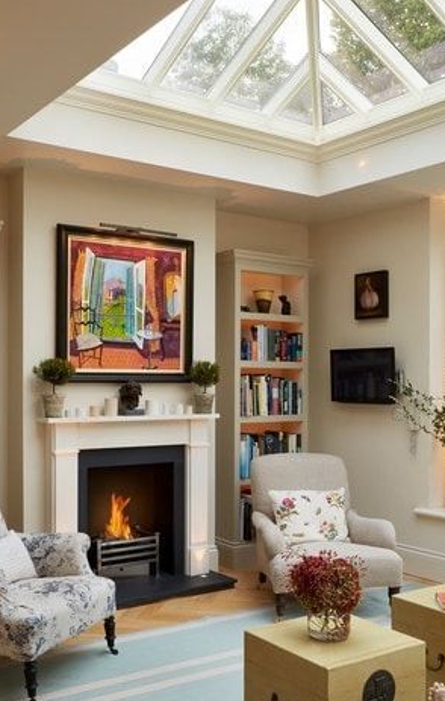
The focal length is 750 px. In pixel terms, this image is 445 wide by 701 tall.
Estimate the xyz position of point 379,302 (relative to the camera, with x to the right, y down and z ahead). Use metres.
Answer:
(1.19, -0.36, 5.72)

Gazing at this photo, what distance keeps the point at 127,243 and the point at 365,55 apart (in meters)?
1.87

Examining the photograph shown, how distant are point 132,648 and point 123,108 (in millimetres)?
3019

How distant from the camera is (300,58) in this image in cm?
469

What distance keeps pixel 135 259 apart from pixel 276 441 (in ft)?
6.34

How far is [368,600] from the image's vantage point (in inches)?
185

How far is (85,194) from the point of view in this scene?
4.93m

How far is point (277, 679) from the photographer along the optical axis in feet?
8.62

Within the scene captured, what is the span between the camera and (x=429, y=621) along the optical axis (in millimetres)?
3171

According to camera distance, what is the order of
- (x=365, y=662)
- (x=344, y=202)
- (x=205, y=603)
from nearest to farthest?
(x=365, y=662) < (x=205, y=603) < (x=344, y=202)

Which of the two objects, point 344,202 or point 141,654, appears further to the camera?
point 344,202

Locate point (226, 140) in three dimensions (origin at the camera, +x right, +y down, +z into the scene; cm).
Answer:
(3, -135, 493)

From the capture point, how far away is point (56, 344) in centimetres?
480

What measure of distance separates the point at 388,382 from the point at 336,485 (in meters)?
0.93

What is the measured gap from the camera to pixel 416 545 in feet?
17.6

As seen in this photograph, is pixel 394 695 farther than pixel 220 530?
No

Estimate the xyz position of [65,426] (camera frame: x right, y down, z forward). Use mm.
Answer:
(-975, 473, 4695)

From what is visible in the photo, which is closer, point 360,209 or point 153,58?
point 153,58

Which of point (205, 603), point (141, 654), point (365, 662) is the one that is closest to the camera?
point (365, 662)

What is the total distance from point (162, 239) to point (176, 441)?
4.52 ft

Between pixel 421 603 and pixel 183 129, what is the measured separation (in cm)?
309

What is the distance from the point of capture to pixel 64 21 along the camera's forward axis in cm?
284

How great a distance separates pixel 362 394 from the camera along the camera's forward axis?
575 centimetres
